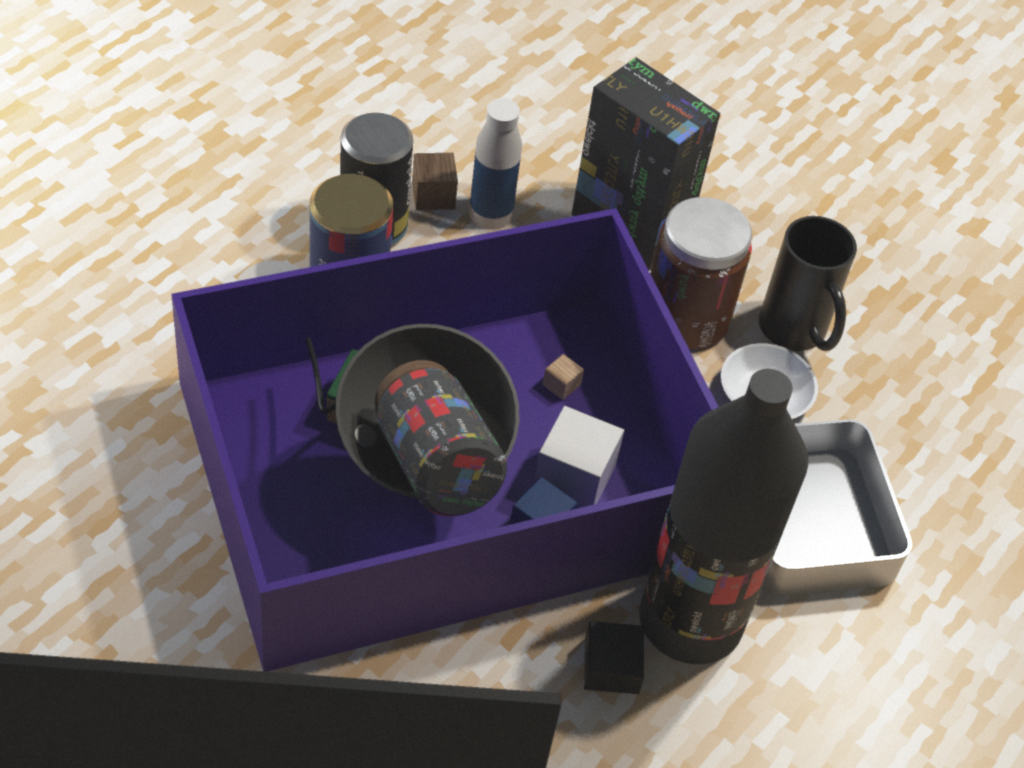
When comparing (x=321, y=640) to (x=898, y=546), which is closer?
(x=321, y=640)

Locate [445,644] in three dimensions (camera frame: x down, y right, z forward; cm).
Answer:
(21.0, -5.4, 138.9)

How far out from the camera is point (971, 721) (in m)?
1.390

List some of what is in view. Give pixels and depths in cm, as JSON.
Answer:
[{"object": "cube", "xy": [579, 456], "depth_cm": 144.4}, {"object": "jar", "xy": [439, 439], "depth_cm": 130.7}]

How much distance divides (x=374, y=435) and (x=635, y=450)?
0.817 feet

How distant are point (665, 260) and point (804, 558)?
28.9 cm

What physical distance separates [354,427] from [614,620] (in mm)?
265

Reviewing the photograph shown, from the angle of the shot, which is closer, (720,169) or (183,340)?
(183,340)

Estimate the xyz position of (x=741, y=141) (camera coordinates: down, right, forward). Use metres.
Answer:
(-0.251, 0.237, 1.786)

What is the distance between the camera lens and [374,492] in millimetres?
1470

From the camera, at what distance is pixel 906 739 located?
137.5cm

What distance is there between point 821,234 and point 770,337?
109 mm

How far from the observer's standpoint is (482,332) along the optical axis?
159.0 centimetres

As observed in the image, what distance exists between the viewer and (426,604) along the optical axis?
1.361m

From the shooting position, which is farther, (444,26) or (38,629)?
(444,26)

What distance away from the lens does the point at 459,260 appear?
1514mm

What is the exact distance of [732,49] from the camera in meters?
1.874

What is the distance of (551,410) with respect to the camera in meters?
1.542
